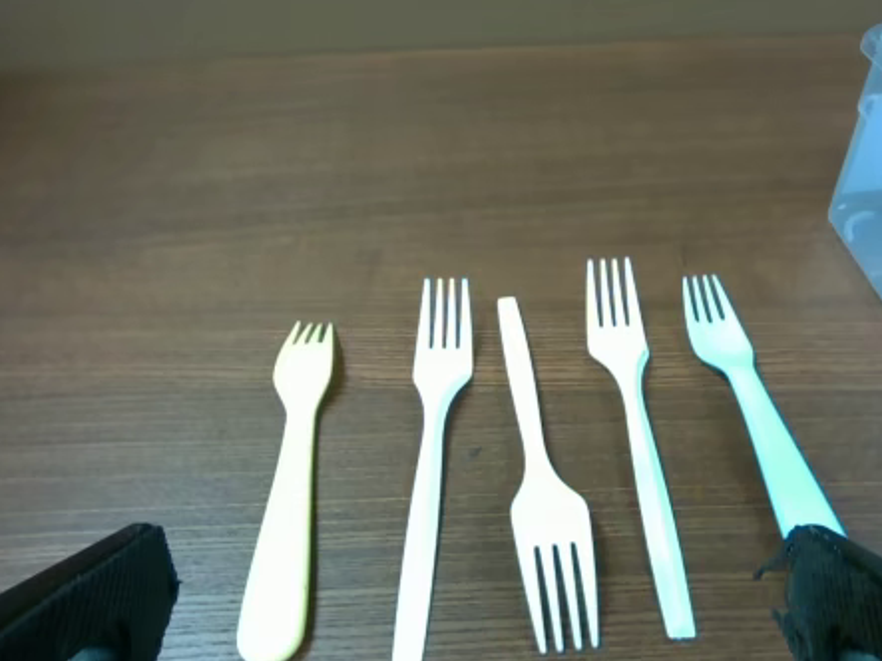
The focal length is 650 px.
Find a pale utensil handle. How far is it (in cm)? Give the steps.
Position in the image: (652, 486)
Endpoints: (629, 379), (681, 639)
Size in the image = √((681 − 629)² + (639 − 379)²) = 265 px
Physical size ≈ 10.6 cm
Distance = focal length × physical size / size in the image = 650 × 10.6 / 265 = 26.0 cm
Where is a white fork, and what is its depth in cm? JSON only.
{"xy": [616, 329], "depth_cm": 30.5}
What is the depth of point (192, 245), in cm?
37.7
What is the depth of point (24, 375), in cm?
30.8
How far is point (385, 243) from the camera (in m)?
0.367
